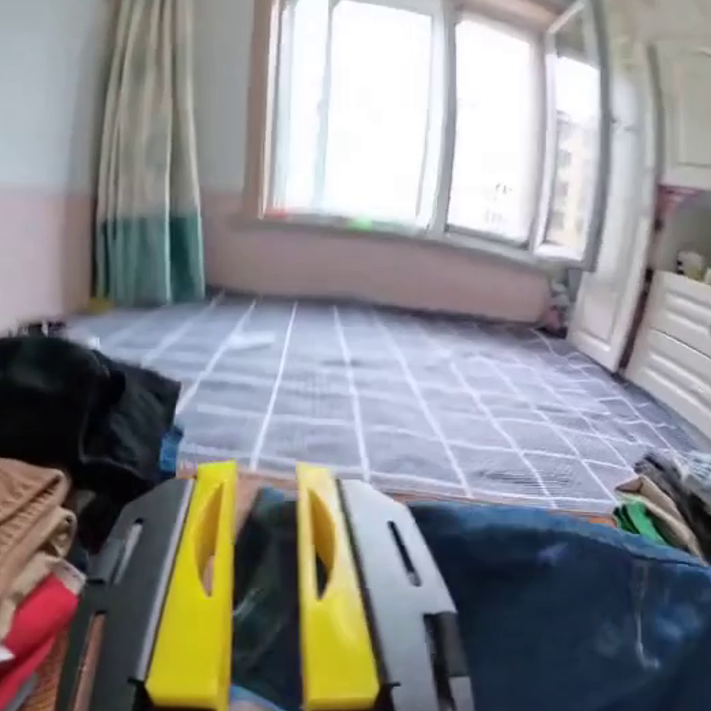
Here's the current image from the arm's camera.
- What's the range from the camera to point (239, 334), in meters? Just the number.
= 2.809
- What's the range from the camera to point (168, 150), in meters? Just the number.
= 3.327
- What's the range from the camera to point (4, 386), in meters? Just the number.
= 0.607
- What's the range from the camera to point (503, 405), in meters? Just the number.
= 2.411
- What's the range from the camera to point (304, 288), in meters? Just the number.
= 4.394
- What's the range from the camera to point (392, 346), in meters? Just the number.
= 3.125
